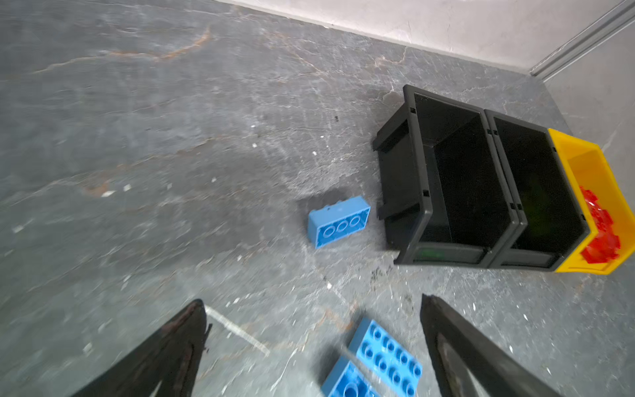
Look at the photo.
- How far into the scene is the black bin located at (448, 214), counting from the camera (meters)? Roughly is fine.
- 0.30 m.
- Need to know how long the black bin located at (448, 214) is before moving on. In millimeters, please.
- 200 mm.
